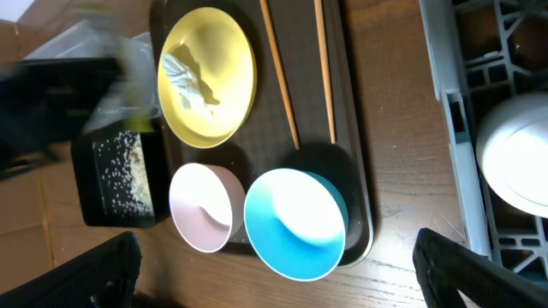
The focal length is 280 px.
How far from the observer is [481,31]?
0.217 metres

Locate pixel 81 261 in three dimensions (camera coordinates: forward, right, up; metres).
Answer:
(0.072, -0.050, -0.029)

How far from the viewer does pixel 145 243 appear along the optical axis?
53.4 cm

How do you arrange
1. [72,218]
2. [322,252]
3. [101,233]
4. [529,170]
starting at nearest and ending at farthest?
1. [529,170]
2. [322,252]
3. [101,233]
4. [72,218]

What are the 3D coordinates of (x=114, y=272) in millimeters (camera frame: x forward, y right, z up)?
(83, -47, -36)

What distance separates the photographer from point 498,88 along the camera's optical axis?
0.686 ft

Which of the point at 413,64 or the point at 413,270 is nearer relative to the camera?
the point at 413,64

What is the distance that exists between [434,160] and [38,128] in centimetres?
32.3

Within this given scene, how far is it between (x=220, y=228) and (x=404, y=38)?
1.068 ft

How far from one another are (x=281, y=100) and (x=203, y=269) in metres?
0.302

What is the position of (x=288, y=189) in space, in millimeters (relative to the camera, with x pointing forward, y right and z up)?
(330, 20, -44)

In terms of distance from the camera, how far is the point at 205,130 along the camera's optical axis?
40.1cm

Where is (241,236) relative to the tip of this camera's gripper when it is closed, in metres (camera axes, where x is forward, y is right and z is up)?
(0.295, -0.041, -0.083)

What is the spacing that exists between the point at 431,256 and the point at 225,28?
0.347 metres

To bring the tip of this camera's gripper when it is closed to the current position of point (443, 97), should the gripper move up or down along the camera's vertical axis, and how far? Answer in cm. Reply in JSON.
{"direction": "up", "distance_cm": 6.6}

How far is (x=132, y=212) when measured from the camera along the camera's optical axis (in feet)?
1.775

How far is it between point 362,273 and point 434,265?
245 millimetres

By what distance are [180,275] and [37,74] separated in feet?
1.281

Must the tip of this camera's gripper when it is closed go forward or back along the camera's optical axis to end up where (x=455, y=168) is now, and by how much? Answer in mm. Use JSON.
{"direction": "forward", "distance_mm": 63}

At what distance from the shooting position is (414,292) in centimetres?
27.1

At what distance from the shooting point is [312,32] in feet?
0.976

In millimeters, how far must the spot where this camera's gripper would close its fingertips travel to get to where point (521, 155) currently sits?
137

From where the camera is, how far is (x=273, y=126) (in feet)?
1.111

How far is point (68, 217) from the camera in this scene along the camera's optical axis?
0.728 metres

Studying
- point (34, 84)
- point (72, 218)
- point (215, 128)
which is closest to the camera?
point (34, 84)

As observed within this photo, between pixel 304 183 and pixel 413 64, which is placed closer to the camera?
pixel 413 64

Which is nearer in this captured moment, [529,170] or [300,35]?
[529,170]
